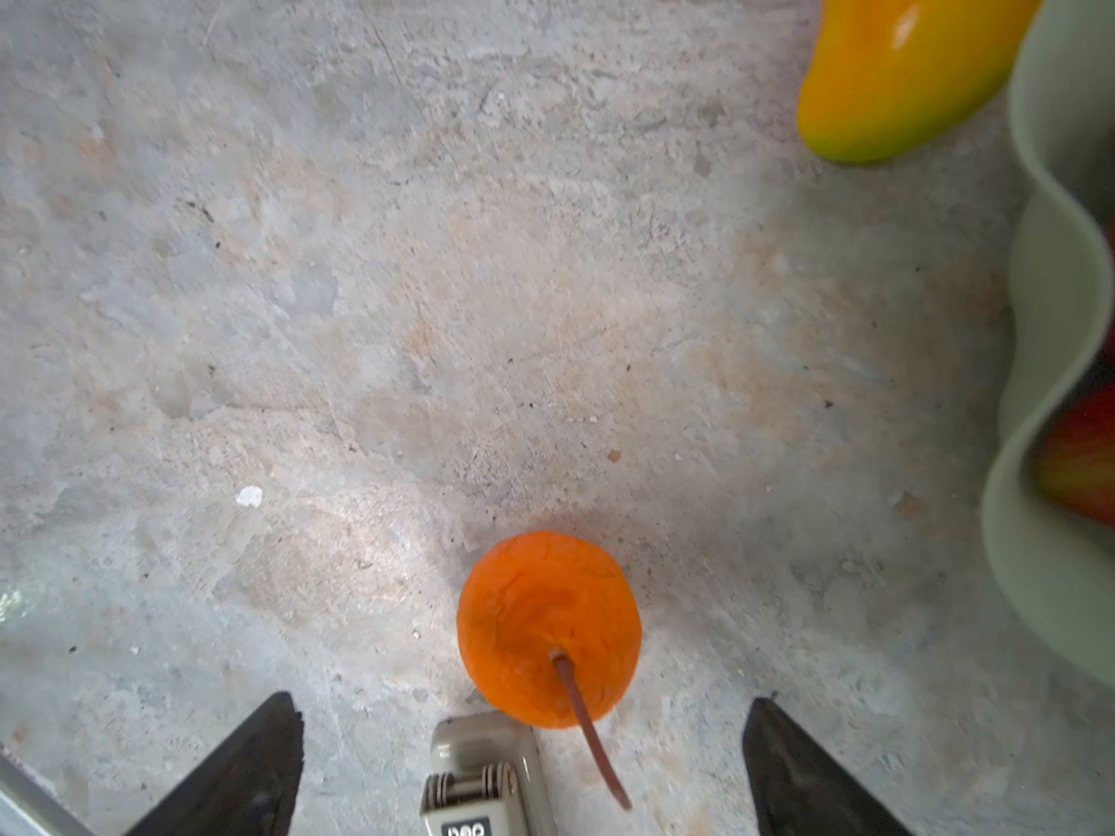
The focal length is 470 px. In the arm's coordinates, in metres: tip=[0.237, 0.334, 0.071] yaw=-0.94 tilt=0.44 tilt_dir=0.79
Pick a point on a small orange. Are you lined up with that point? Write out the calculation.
Small orange: at (547, 622)
Spot straight below the gripper: (548, 653)
Error right in the image ≈ 0.000 m
Error up in the image ≈ 0.006 m
Image right, in the arm's axes = (cos(yaw), sin(yaw)) = (cos(-0.94), sin(-0.94)) = (0.590, -0.808)
Image up, in the arm's axes = (-sin(yaw), cos(yaw)) = (0.808, 0.590)
Move = error right · image right + error up · image up = 0.000 · (0.590, -0.808) + 0.006 · (0.808, 0.590) = (0.005, 0.004) m
Goal = tip + move = (0.237, 0.334) + (0.005, 0.004) = (0.242, 0.338) m
Length of the move = √(0.005² + 0.004²) = 0.006 m
Lined up (within 0.02 m)? 0.006 < 0.02, so yes
